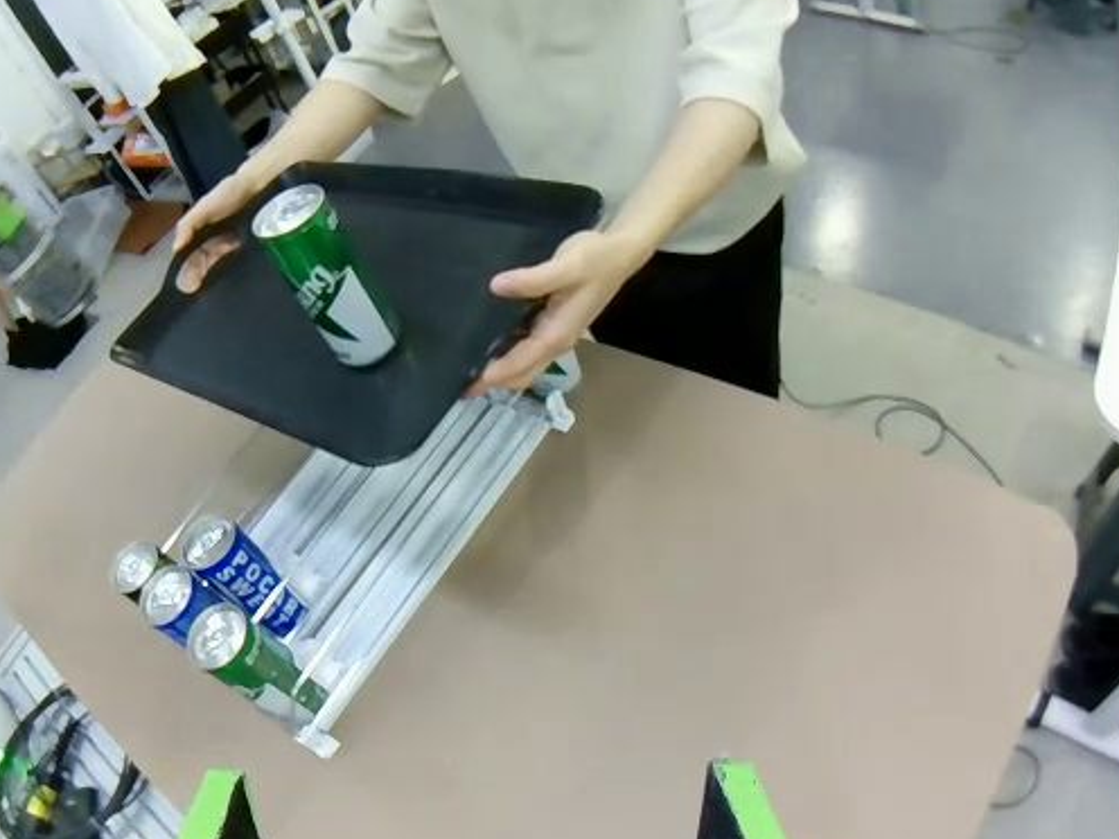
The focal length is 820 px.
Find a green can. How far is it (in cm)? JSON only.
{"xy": [298, 224], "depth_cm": 50.7}
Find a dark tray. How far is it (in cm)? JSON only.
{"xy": [434, 233], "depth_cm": 67.7}
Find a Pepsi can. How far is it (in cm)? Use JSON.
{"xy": [222, 555], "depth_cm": 60.9}
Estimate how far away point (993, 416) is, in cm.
158.1
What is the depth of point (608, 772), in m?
0.58
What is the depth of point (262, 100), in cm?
305.6
